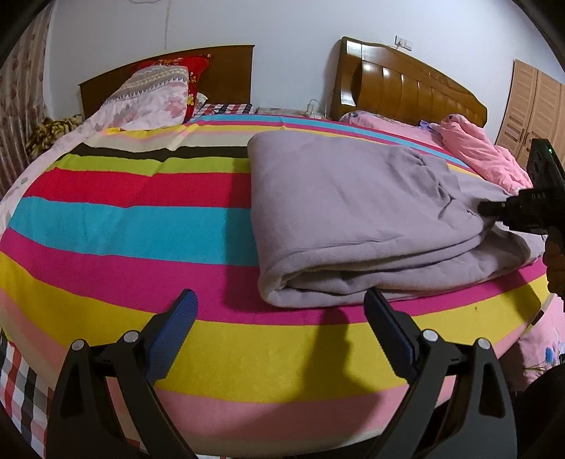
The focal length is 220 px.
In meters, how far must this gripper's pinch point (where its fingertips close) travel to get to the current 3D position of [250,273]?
0.031

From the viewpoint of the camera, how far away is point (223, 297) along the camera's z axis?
0.447ft

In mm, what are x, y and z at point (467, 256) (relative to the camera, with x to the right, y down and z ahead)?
(182, 21, 153)

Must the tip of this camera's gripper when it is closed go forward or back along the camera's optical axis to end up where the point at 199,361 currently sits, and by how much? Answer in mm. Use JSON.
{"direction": "back", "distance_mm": 27}

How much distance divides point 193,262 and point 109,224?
0.370 ft

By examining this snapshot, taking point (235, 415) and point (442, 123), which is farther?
point (442, 123)

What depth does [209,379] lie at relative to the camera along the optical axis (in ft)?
0.317

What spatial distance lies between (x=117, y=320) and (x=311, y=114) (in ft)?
5.119

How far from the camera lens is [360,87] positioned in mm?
1270

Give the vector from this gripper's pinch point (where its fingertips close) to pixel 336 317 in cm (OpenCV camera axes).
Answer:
(3.7, 2.0, 0.1)

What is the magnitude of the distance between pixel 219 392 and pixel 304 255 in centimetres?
9.1

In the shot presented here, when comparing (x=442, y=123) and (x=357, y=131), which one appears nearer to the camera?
(x=357, y=131)

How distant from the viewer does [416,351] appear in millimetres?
62

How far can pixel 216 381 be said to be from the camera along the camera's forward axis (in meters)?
0.097

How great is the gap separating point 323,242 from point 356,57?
1747 mm

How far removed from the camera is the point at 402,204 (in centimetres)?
17.1

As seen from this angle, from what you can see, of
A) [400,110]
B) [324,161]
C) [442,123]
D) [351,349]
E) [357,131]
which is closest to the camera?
[351,349]

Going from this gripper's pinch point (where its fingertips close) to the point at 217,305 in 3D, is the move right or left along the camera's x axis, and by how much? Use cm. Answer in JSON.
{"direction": "left", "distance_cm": 4.0}

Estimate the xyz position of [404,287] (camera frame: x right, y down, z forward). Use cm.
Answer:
(8.8, 3.8, 13.5)

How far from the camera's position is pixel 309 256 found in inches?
4.57

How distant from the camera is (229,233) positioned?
178mm

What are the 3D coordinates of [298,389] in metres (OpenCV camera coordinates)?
(0.010, 0.085, 0.098)

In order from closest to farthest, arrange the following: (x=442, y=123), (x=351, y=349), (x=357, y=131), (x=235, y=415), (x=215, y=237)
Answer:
(x=235, y=415) → (x=351, y=349) → (x=215, y=237) → (x=357, y=131) → (x=442, y=123)

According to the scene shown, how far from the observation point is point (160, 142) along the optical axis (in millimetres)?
324

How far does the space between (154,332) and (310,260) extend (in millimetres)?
84

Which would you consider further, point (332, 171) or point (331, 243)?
point (332, 171)

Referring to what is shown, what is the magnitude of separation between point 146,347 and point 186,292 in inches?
1.71
